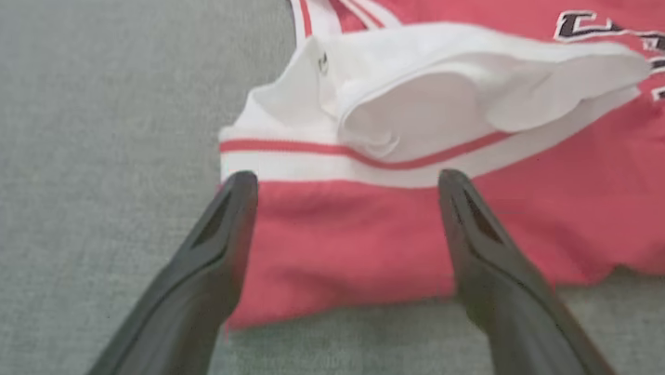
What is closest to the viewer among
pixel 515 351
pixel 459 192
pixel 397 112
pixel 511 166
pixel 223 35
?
pixel 515 351

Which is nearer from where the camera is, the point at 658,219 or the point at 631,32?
the point at 658,219

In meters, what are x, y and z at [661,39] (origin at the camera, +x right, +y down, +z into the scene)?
(0.171, -0.076, 0.221)

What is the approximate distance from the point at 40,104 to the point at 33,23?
0.221ft

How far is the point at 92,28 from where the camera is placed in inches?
8.49

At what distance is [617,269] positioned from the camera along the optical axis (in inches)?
5.86

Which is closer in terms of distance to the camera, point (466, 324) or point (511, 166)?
point (466, 324)

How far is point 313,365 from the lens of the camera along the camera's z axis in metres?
0.13

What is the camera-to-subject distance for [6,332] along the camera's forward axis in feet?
0.42

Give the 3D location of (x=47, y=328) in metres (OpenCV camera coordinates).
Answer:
(-0.079, 0.039, 0.130)

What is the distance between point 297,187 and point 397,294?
0.139 feet

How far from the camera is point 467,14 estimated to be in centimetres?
22.0

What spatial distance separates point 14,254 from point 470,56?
0.15 meters

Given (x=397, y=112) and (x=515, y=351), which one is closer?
(x=515, y=351)

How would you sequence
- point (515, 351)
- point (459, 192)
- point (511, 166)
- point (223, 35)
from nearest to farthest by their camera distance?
point (515, 351) → point (459, 192) → point (511, 166) → point (223, 35)

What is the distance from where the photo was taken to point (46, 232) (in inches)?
5.78

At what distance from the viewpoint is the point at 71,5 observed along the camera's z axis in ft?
0.76

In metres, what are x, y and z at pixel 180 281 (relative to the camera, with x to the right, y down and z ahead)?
(-0.024, 0.015, 0.075)

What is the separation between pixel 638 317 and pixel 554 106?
2.75 inches

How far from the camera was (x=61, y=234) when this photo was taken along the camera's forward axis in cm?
14.6

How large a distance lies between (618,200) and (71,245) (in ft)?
0.59

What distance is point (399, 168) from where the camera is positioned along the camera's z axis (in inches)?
5.69

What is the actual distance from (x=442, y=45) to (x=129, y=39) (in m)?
0.15
